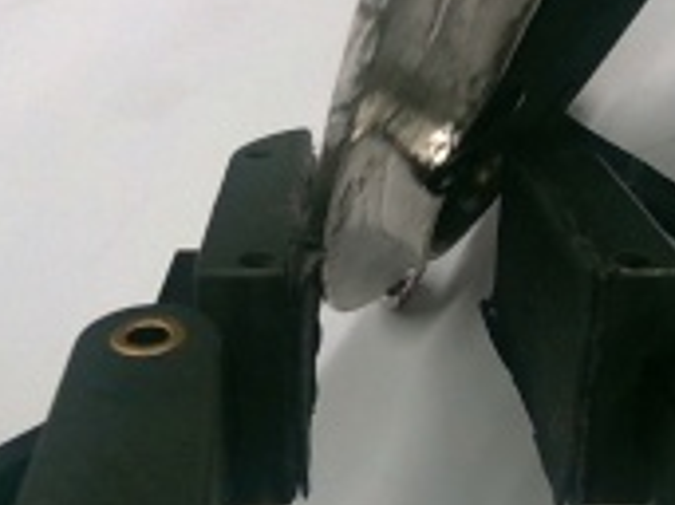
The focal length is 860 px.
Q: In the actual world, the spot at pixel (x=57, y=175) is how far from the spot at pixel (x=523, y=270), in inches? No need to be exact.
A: Around 6 inches
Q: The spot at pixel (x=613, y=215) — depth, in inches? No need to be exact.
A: Around 4 inches
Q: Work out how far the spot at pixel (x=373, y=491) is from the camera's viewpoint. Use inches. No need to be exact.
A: Around 6 inches
